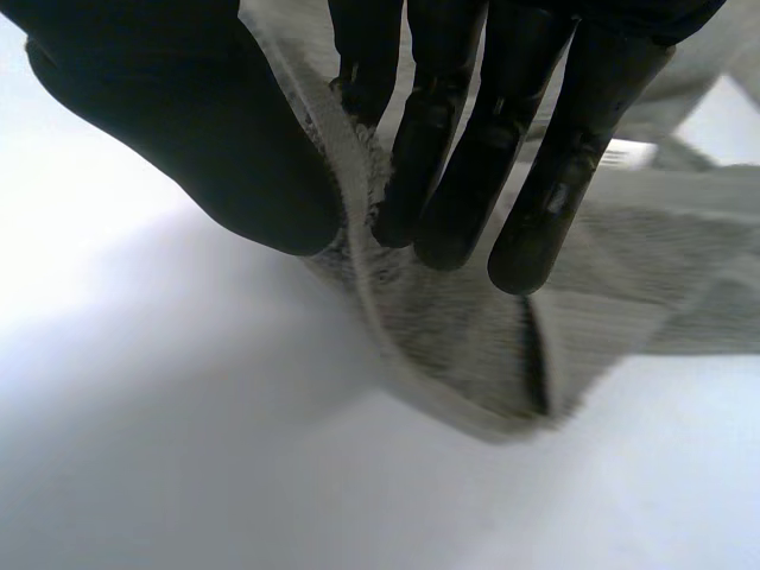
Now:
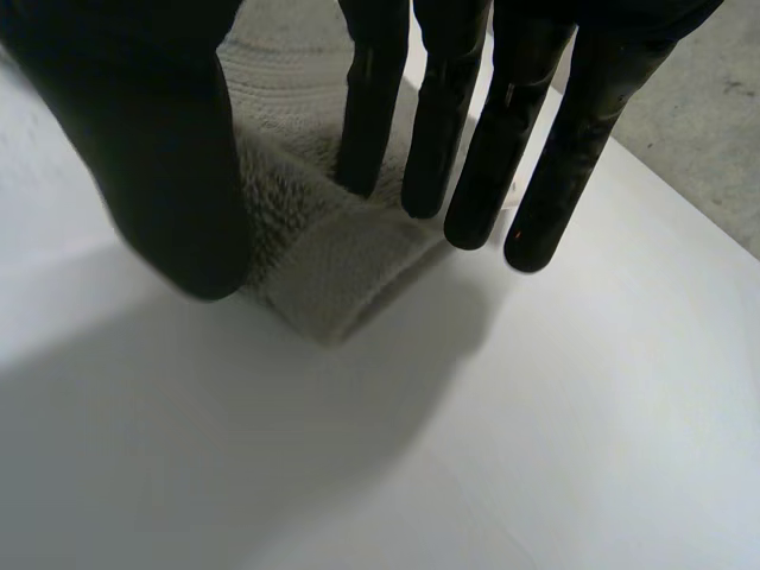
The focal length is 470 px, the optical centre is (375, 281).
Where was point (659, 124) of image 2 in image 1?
out of view
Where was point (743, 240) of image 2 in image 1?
out of view
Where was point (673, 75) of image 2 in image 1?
out of view
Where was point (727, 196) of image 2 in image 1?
out of view
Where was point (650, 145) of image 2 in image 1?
out of view
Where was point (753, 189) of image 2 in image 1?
out of view
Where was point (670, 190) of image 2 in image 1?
out of view
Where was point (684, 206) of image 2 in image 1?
out of view
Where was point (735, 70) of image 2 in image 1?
out of view
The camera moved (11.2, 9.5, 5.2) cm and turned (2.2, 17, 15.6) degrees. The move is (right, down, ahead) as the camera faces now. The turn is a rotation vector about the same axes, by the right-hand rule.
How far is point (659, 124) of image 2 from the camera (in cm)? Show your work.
In image 1: out of view, so can't triangulate
Depth by eye ~ 52.0 cm
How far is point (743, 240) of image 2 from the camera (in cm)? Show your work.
In image 1: out of view, so can't triangulate
Depth by eye ~ 51.5 cm
